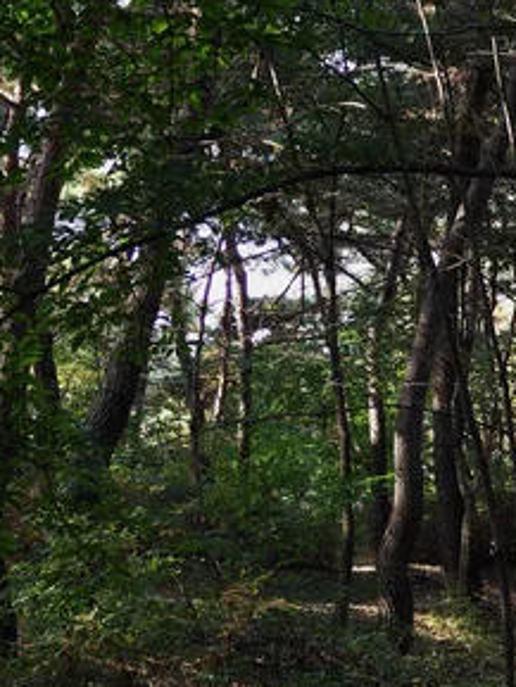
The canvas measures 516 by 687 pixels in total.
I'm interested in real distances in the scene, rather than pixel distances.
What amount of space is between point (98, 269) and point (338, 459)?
10.8 m

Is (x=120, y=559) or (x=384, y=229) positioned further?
(x=384, y=229)

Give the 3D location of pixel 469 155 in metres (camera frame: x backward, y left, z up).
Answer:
(-13.64, -2.43, 2.15)

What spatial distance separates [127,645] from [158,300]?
9.29 ft

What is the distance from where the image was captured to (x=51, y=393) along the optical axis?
547cm

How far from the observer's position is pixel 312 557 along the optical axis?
736 inches

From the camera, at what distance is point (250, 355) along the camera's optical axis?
1601 cm

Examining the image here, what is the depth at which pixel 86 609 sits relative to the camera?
762cm

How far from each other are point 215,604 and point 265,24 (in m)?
4.90

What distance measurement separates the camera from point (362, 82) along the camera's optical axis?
43.0ft

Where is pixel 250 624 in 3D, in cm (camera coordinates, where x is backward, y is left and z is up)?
(-1094, 6, -259)

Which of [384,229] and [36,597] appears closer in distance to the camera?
[36,597]

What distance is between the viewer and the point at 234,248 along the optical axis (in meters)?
16.2

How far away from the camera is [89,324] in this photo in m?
5.40

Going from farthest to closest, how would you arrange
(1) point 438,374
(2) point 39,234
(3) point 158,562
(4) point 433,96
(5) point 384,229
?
(5) point 384,229 > (1) point 438,374 > (4) point 433,96 > (3) point 158,562 > (2) point 39,234

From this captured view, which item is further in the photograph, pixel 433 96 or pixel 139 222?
pixel 433 96

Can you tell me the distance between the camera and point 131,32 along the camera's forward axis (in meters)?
6.37

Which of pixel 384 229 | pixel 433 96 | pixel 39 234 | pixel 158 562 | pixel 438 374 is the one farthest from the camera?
pixel 384 229

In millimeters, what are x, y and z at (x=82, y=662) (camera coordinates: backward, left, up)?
(-7757, 1140, -2070)

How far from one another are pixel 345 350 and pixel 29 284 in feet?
36.7

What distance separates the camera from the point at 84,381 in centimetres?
2600

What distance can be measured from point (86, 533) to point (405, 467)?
847cm

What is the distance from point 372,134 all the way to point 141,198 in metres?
7.28
